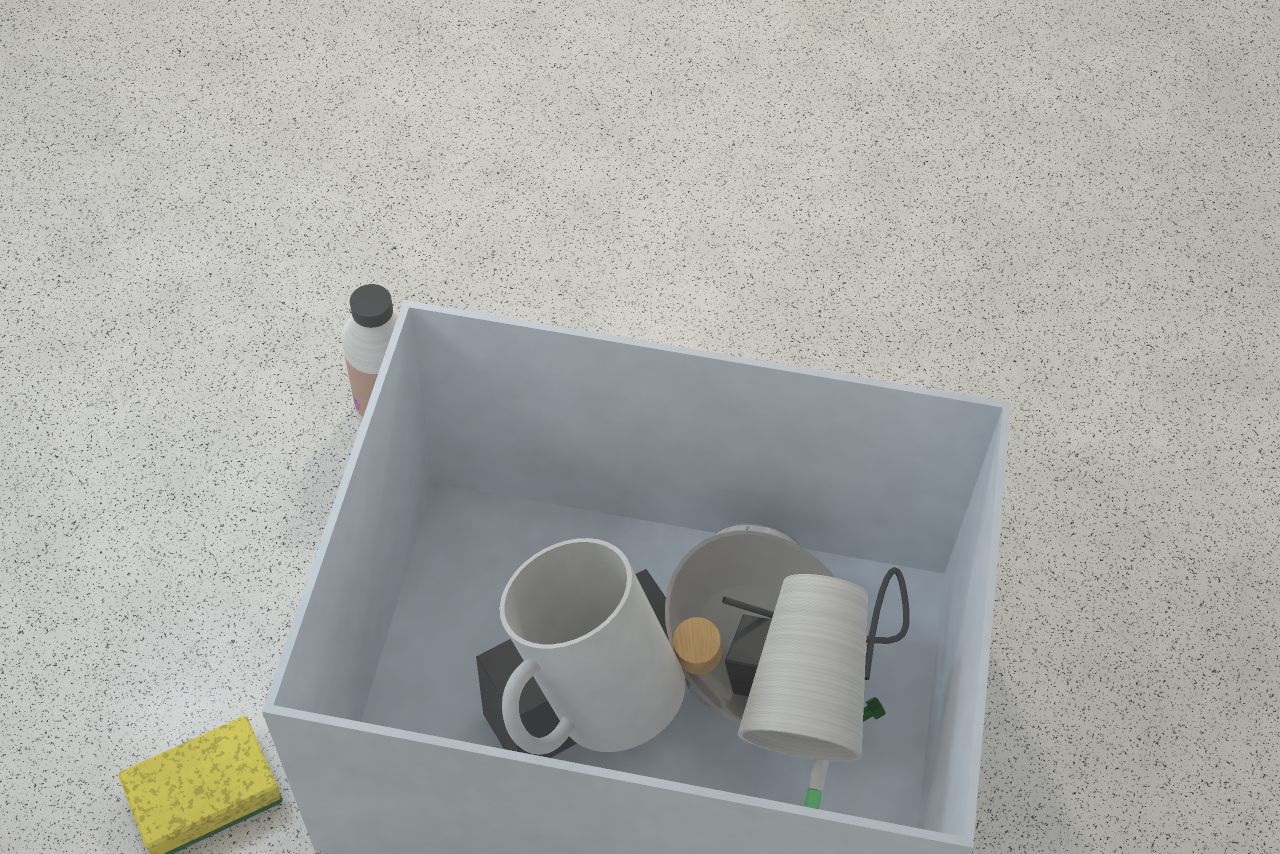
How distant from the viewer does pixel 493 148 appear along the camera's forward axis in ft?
4.923

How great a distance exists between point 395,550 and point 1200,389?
655 millimetres

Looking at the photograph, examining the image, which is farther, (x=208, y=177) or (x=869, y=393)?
(x=208, y=177)

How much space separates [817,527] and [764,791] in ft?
0.651

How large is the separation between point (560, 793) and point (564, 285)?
549 millimetres

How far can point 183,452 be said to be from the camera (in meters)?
1.316

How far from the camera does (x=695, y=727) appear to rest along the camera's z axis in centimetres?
119.5

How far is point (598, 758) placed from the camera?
1180mm

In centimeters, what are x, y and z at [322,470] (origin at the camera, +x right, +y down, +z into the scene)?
(-24.3, 3.3, 131.0)

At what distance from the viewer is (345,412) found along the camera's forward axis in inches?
52.77

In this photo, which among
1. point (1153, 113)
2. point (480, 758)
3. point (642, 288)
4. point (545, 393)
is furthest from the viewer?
point (1153, 113)

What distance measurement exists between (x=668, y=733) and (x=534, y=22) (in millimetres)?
722

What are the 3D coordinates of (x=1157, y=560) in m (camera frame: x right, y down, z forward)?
(0.388, 0.100, 1.283)

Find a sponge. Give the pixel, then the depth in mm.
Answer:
(200, 787), 1135 mm

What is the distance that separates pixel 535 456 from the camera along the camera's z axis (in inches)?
48.96

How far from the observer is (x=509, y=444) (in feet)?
4.059

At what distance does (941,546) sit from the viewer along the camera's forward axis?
123.9 cm

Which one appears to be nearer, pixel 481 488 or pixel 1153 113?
pixel 481 488
